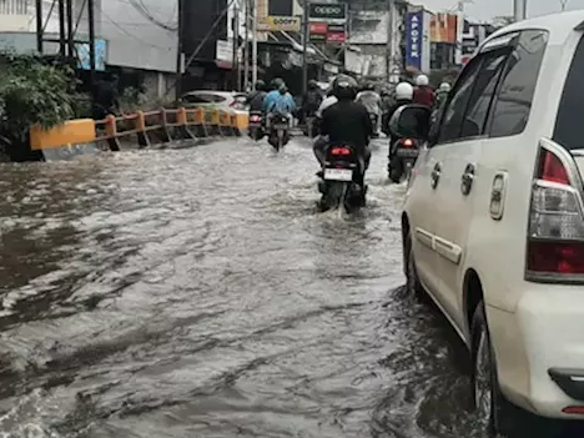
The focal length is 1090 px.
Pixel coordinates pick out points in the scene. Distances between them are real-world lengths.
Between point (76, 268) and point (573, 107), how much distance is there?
5464 millimetres

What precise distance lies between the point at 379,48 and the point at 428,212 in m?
73.1

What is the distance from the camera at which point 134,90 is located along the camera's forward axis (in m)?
31.9

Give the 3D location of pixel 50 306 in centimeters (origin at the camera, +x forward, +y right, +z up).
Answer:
(689, -147, -53)

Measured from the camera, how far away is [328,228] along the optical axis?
10529 millimetres

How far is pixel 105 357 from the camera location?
18.5 ft

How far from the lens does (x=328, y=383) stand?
5111 mm

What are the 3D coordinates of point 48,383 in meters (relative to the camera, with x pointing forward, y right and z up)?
(5.13, -1.10, -0.74)

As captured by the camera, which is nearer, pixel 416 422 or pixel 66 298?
pixel 416 422

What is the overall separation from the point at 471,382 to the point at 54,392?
1836 mm

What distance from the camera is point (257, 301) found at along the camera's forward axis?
704 centimetres

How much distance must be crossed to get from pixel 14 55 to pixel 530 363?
16.8m

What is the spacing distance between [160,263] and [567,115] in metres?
5.42

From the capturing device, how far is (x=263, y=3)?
54221 millimetres

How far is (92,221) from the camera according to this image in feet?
35.4

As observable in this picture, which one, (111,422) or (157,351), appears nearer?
(111,422)

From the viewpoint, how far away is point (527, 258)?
335 centimetres

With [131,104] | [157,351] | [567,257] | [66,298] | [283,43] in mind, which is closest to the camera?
[567,257]

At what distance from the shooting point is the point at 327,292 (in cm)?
732

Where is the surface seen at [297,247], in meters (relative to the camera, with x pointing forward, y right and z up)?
(9.31, 0.06, -0.24)

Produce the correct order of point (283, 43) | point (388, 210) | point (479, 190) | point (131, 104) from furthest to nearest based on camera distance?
point (283, 43), point (131, 104), point (388, 210), point (479, 190)

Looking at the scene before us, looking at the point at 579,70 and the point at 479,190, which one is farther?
the point at 479,190

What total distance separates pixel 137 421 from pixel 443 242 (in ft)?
4.91
